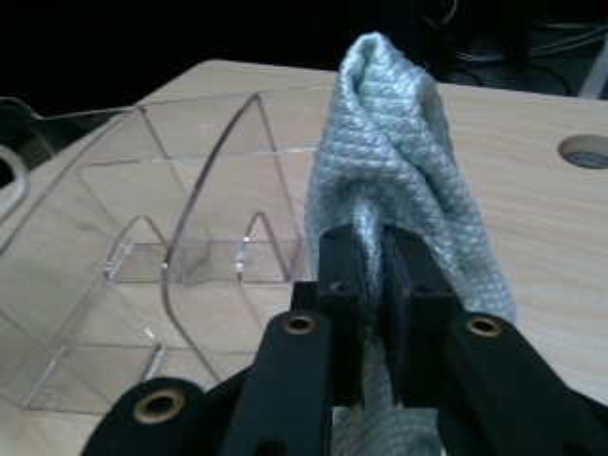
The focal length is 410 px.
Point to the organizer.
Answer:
[162,219]

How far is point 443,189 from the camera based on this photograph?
90 millimetres

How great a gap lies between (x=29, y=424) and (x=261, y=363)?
0.922 ft

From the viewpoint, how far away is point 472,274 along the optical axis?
9.9cm

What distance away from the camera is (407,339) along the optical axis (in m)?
0.069

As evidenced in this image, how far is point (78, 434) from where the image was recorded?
0.824 feet

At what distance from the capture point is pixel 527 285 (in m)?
0.252

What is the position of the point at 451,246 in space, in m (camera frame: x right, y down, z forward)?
(0.034, 0.004, 0.092)

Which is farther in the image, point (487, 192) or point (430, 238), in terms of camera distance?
point (487, 192)

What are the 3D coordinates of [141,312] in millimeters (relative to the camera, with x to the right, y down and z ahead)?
(-119, 62, 310)

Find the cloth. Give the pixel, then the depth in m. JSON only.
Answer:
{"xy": [399, 143], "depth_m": 0.088}

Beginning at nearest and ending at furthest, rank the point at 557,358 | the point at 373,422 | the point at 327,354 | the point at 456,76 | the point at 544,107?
the point at 327,354, the point at 373,422, the point at 557,358, the point at 544,107, the point at 456,76

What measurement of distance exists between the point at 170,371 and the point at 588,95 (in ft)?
5.722

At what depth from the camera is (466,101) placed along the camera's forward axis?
16.48 inches

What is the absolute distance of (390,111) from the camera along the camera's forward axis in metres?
0.088

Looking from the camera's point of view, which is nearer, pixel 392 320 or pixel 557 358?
pixel 392 320

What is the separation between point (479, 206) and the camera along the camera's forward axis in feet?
1.016

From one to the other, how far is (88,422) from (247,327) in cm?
10.8

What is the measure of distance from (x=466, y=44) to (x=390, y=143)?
6.605 feet
